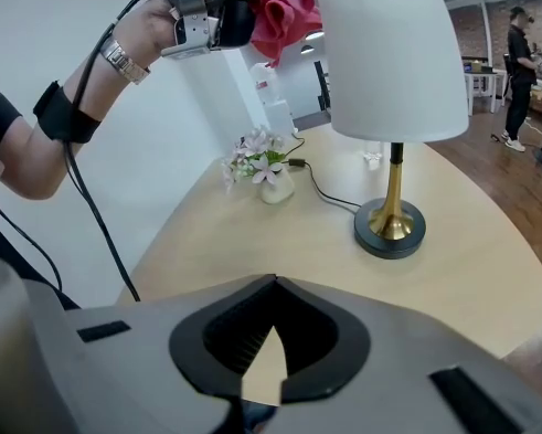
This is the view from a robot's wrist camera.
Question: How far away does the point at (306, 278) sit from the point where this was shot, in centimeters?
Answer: That's 27.8 centimeters.

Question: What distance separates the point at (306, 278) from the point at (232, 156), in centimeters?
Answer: That's roughly 31.5 centimeters.

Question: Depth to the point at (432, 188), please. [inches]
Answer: I'd estimate 11.0 inches.

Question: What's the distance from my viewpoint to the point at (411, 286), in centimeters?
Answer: About 19.5 centimeters from the camera.

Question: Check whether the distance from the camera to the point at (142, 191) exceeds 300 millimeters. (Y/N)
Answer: Y

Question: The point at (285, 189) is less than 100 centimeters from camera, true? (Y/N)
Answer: Y

